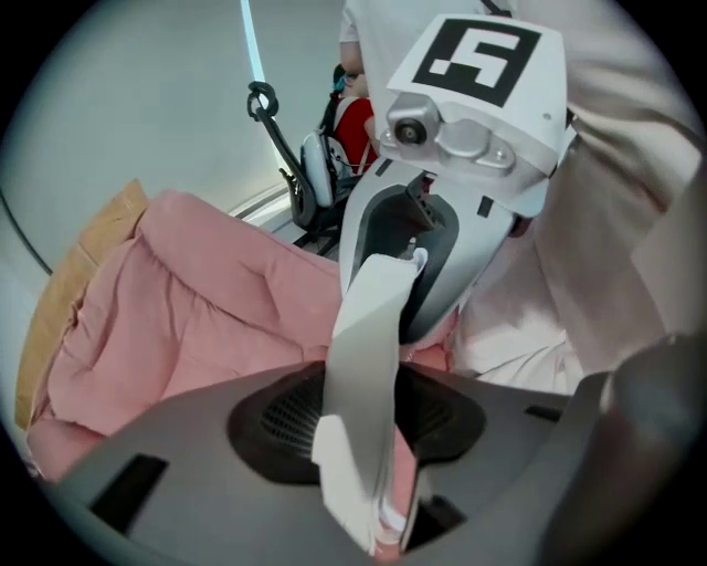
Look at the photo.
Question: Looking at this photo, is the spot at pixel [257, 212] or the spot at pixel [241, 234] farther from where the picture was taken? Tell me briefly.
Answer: the spot at pixel [257, 212]

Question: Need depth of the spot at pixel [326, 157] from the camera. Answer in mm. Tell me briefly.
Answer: Depth: 692 mm.

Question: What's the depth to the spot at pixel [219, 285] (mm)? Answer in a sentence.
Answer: I'd say 282 mm.

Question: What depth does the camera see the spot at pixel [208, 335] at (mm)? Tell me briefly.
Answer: Somewhere near 269 mm.

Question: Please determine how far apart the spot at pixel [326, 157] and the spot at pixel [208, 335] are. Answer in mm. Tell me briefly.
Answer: Straight line: 845 mm.

